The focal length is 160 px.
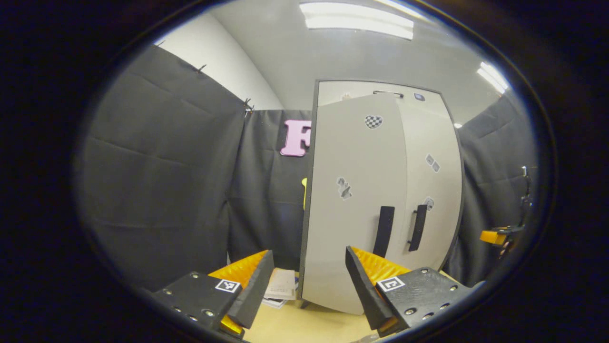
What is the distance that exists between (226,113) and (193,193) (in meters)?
0.634

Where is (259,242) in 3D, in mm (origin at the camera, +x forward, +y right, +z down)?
(926, -316, 530)

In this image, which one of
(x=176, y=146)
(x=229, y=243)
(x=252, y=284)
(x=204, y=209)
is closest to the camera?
(x=252, y=284)

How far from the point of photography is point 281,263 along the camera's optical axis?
89.8 cm

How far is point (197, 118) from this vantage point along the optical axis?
663mm

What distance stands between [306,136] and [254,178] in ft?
1.539

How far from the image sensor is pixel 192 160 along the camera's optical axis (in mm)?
677

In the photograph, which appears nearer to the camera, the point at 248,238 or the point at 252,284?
the point at 252,284

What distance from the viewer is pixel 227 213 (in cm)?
94.4

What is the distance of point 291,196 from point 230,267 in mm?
857

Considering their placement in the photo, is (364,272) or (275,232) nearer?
(364,272)

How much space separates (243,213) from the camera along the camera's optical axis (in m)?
0.962

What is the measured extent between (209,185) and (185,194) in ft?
0.610

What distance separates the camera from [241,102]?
1.011 metres

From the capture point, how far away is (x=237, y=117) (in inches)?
39.29

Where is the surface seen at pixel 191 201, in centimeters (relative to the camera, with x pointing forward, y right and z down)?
(66.7, -63.2, 16.8)

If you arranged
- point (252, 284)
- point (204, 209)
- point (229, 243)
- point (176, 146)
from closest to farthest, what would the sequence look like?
point (252, 284)
point (176, 146)
point (204, 209)
point (229, 243)

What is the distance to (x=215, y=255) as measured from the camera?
765 mm

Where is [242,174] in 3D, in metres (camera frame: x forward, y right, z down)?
(0.997, -0.430, -0.004)

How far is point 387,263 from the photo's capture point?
8.5 cm

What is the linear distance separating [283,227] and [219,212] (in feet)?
1.471

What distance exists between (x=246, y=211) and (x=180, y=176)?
519mm

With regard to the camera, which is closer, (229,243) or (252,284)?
(252,284)
